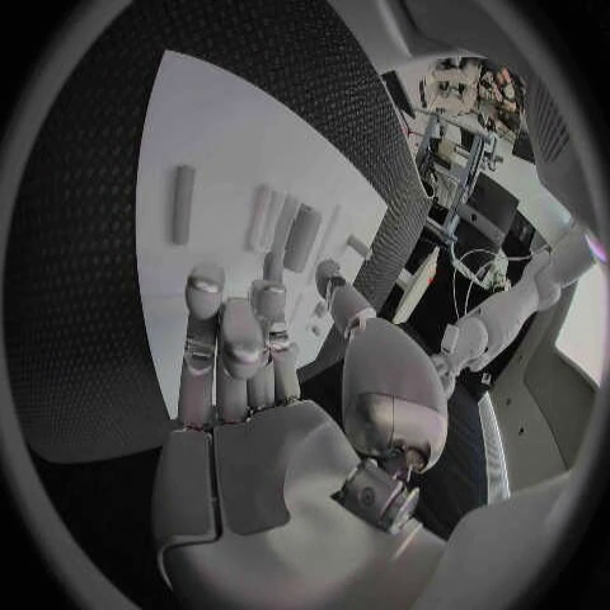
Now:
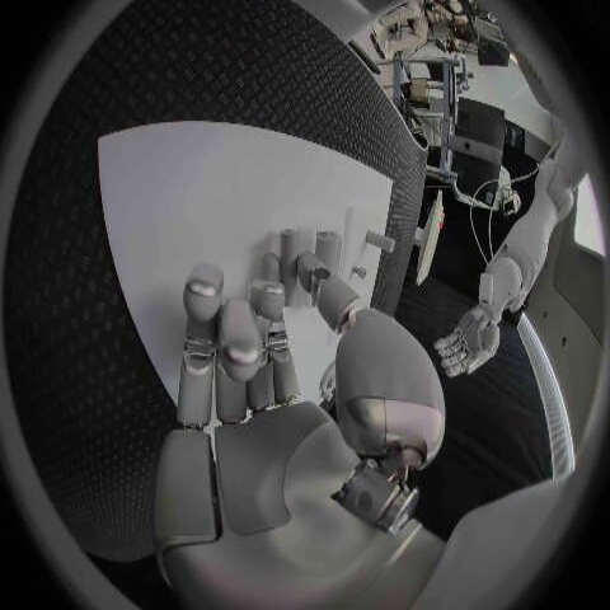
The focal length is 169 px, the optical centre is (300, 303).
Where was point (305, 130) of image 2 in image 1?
[325, 128]
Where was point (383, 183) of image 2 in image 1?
[378, 202]
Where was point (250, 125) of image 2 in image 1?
[280, 102]
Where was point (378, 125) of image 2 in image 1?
[387, 153]
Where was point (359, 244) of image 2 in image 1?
[340, 241]
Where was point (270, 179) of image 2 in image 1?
[281, 148]
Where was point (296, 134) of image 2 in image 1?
[317, 128]
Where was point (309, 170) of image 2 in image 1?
[314, 157]
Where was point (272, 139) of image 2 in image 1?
[293, 120]
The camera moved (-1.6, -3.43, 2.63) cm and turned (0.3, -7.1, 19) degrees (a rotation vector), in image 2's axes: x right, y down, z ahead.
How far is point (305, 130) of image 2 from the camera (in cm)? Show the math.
In image 1: (325, 128)
Lens distortion: small
With the camera's turn undone = (325, 128) rotated by (-0.3, 7.1, -19) degrees = (287, 127)
Disparity in x = 287 - 305 = -18 px
Pixels from centre = 287 - 300 = -13 px
Depth = (focal length * move right - pixels from centre * move ahead) / disparity = (169 * (-1.6) - (-13) * 2.63) / (-18) = (-270.4 - (-34.19)) / (-18) = -236.21 / (-18) = 13.1 cm
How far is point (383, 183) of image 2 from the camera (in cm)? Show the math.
In image 1: (378, 202)
Lens distortion: too large to triangulate
Depth by eye: about 24.4 cm
